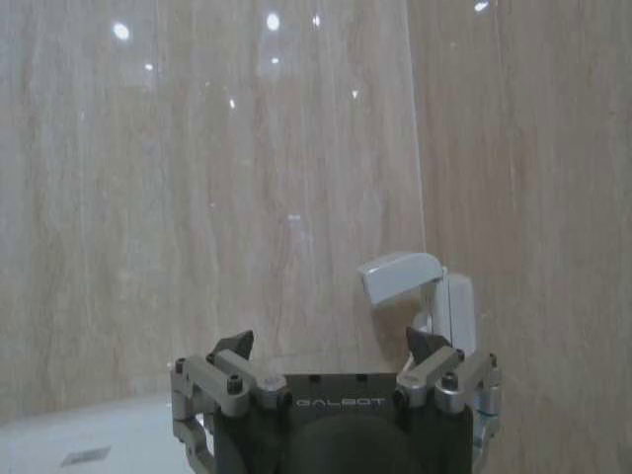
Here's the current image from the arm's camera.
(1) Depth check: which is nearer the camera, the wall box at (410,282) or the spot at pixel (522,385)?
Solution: The spot at pixel (522,385) is closer to the camera.
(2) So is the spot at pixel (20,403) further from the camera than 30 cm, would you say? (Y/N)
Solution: Y
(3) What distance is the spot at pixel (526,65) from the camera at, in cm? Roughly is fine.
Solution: That's 32 cm.
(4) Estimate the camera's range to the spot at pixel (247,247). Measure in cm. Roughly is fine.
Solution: About 58 cm from the camera.
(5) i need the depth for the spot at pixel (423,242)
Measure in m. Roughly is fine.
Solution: The camera is 0.61 m from the spot at pixel (423,242).
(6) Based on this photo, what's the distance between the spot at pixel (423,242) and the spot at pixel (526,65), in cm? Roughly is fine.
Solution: About 32 cm, straight-line.
